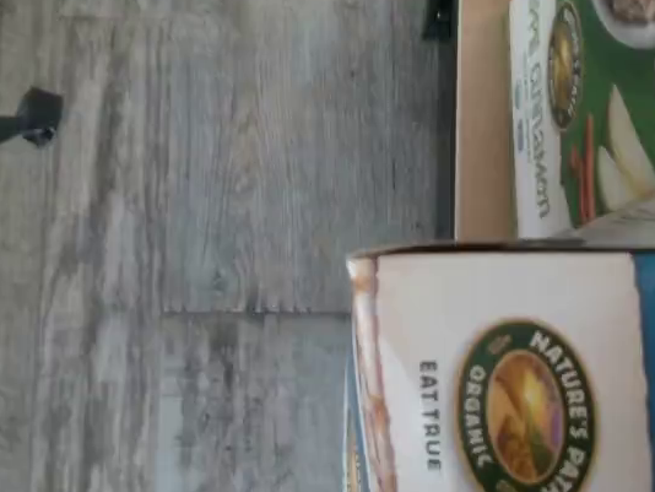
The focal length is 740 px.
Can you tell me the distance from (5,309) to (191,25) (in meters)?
0.202

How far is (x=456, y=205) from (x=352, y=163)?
0.329 feet

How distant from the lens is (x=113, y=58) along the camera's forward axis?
0.461 metres

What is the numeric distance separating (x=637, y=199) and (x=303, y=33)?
0.926ft

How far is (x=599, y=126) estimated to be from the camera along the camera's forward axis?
256mm

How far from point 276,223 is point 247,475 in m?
0.147

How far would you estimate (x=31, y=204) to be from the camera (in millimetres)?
448

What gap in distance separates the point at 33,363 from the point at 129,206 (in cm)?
10.5

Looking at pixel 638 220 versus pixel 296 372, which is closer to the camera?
pixel 638 220

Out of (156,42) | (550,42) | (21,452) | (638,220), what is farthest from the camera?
(156,42)

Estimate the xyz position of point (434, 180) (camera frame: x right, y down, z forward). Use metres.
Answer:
(0.066, -0.040, 0.450)

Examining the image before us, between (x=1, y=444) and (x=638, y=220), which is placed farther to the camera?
(x=1, y=444)

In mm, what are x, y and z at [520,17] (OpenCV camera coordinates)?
(90, -106, 347)

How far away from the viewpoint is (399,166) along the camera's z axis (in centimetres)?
45.1

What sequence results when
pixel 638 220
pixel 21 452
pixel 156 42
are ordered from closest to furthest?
pixel 638 220 → pixel 21 452 → pixel 156 42

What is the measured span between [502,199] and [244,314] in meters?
0.166

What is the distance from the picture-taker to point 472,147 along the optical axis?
372 millimetres

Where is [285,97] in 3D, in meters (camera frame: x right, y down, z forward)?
(-0.026, -0.091, 0.457)

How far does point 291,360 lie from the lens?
43.3cm

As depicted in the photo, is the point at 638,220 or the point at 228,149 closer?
the point at 638,220

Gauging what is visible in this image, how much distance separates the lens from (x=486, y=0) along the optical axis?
0.381 meters

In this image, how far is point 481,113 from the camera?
1.226 ft

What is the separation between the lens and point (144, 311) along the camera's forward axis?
43.7cm
